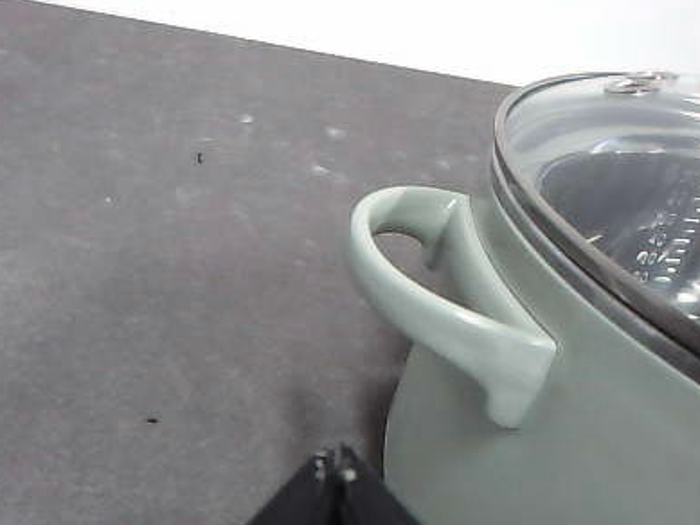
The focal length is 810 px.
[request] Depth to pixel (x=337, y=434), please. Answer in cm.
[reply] Somewhere near 31.6 cm.
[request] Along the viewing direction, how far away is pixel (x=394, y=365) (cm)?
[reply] It's 36.3 cm away.
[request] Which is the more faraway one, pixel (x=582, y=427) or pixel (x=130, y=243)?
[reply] My answer is pixel (x=130, y=243).
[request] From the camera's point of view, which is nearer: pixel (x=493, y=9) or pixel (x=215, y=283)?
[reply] I'd say pixel (x=215, y=283).
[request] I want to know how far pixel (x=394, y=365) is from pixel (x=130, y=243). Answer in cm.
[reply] approx 14.9 cm
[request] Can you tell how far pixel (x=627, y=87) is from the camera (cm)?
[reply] The depth is 29.2 cm.
